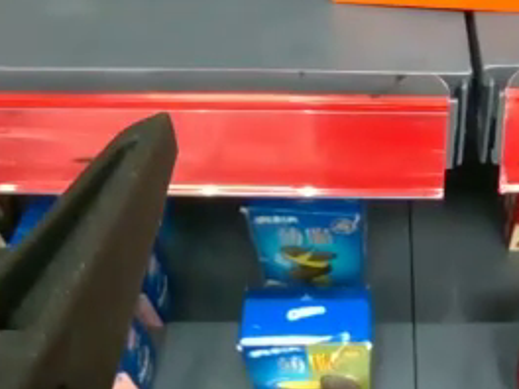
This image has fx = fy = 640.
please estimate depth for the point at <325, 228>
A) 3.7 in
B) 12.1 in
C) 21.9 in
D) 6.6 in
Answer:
C
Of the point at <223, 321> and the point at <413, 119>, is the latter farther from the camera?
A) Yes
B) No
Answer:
B
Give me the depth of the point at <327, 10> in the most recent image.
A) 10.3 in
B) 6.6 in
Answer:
A
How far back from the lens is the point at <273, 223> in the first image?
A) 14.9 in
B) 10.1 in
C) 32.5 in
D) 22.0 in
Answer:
D
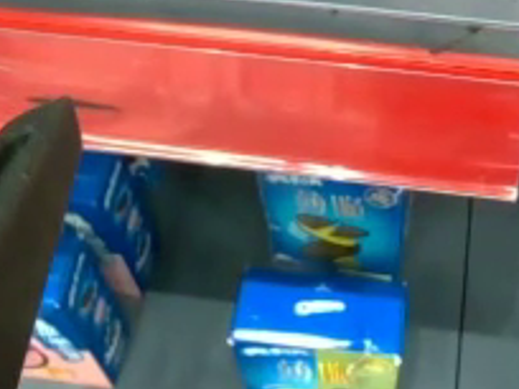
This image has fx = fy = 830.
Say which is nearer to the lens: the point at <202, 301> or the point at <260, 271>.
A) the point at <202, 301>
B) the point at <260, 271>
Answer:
B
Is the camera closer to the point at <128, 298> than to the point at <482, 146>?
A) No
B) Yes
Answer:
A
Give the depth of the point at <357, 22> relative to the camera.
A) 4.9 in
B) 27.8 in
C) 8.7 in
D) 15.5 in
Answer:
C
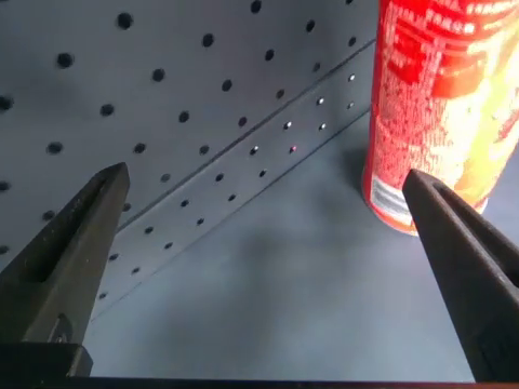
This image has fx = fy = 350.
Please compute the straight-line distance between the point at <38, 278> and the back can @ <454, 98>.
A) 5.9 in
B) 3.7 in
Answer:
A
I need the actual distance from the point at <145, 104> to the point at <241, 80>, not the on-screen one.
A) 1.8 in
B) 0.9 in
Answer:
A
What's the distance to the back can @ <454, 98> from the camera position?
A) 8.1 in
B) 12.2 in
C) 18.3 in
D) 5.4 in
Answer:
D
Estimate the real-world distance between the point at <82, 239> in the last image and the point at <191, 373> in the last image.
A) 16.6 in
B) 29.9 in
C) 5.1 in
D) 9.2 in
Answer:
C
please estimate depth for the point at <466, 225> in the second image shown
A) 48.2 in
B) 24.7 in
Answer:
B
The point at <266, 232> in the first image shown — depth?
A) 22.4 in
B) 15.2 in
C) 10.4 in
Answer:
A
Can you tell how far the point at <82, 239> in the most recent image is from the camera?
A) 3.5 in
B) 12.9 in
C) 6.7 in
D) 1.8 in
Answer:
A
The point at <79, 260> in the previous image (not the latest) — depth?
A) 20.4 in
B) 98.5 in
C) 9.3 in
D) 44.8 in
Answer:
A
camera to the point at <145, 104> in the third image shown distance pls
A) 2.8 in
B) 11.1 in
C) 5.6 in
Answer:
C
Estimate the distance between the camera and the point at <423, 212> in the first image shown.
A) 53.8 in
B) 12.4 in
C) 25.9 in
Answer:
C
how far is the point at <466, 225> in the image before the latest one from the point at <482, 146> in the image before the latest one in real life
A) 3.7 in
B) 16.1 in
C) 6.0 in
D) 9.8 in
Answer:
B
